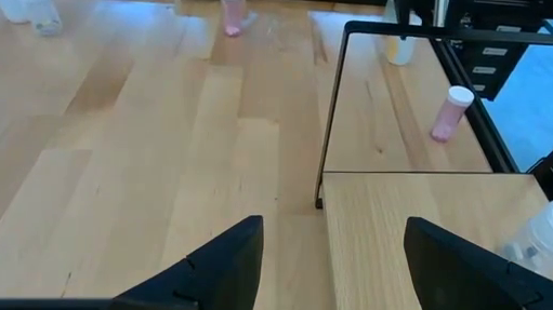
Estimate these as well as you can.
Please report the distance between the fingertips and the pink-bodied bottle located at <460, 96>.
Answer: 313 mm, roughly.
